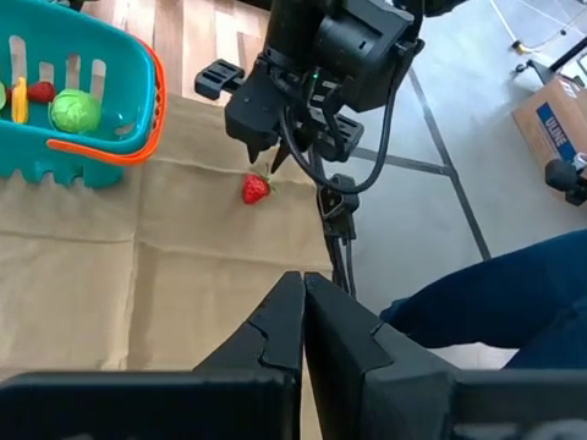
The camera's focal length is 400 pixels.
Measured in 3D, the distance from pixel <254, 71> to pixel <448, 127> is 243.4 cm.
The 3D distance between pixel <148, 104> and pixel <113, 214> comes to 11.7 cm.
The camera is separated from pixel <113, 214> by 39.5 cm.
Along the camera's viewing axis, pixel <482, 83> is 312.6 cm out.
Between pixel <482, 83> and pixel <495, 183>, the distance is 107.8 cm.
The depth at pixel <448, 127> is 254.9 cm.
Of pixel <148, 104> and pixel <495, 183>, the shallower in depth is pixel <148, 104>.
Between pixel <20, 289> and pixel <254, 71>, the one that lies farther from the camera is pixel <254, 71>.
